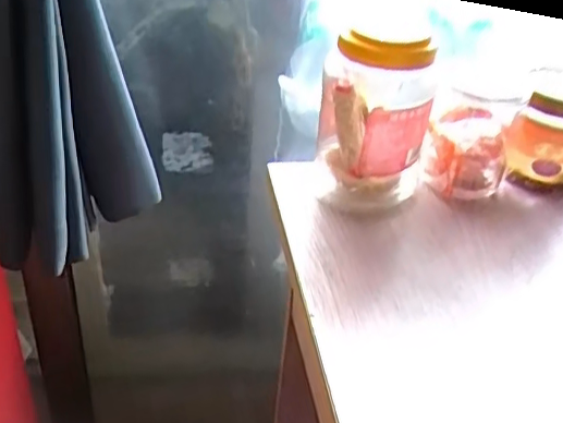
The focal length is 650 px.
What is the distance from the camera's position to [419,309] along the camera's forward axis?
0.520 meters

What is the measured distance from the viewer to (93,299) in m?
1.368

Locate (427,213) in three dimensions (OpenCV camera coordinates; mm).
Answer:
(138, 2, 624)

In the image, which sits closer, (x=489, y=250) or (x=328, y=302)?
(x=328, y=302)

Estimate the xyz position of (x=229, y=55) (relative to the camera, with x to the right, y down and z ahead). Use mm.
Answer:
(-75, -223, 924)

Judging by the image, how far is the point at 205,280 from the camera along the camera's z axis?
55.35 inches

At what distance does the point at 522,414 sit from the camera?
449 mm

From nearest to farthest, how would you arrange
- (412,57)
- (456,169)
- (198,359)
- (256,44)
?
(412,57), (456,169), (256,44), (198,359)

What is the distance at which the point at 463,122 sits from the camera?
2.062 ft

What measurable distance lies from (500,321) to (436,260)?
0.082 m

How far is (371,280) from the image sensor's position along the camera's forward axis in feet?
1.767

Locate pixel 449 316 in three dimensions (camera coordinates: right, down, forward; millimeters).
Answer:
(131, 82, 517)

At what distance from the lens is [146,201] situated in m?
0.753

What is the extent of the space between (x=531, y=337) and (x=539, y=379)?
39mm

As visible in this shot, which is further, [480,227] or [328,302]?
[480,227]

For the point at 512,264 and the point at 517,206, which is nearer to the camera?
the point at 512,264

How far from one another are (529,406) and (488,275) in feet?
0.432

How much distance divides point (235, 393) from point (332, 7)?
2.874 ft

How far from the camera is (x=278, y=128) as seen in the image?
1.035 meters

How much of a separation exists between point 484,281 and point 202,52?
0.514 meters

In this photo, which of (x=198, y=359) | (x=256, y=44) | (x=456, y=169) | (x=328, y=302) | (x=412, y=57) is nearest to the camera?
(x=328, y=302)

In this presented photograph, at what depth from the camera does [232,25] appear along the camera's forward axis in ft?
2.833

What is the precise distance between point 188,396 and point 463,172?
3.514 ft
